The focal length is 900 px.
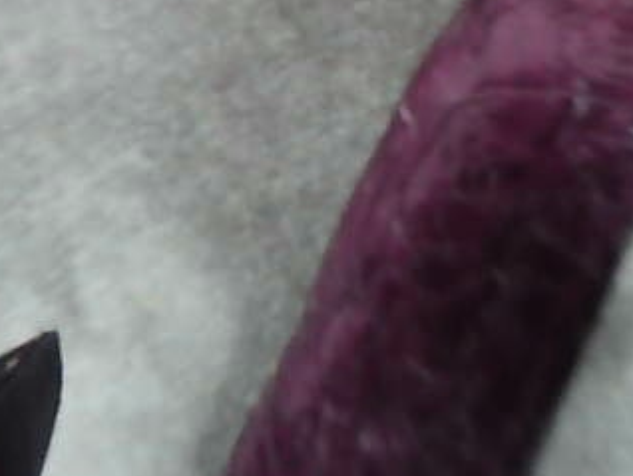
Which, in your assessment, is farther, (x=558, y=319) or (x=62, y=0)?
(x=62, y=0)

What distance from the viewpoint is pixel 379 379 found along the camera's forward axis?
11.2 centimetres

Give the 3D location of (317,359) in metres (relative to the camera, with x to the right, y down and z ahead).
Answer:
(0.000, 0.016, 0.118)

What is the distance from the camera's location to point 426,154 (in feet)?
0.357

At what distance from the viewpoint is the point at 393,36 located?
0.136 m

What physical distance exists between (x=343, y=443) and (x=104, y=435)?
0.213ft

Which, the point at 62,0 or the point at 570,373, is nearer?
the point at 570,373

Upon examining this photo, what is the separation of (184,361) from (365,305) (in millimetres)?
55

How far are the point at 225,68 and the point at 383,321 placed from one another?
0.053 meters

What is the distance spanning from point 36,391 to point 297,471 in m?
0.036

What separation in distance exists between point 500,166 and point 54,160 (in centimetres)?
7.9

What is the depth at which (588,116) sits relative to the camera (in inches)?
4.00

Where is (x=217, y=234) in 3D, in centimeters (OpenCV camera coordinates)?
(-1.6, -0.1, 15.0)

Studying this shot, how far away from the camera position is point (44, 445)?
0.126 m

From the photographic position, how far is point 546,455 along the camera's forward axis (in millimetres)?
155

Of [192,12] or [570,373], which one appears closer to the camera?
[570,373]

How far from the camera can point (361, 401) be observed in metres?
0.113

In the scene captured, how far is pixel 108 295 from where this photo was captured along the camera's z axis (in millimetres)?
156

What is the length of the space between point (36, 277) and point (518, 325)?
8.7 cm

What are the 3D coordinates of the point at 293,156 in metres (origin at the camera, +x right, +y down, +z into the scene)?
(-0.004, -0.013, 0.144)

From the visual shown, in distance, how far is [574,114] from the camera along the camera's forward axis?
10.2 centimetres
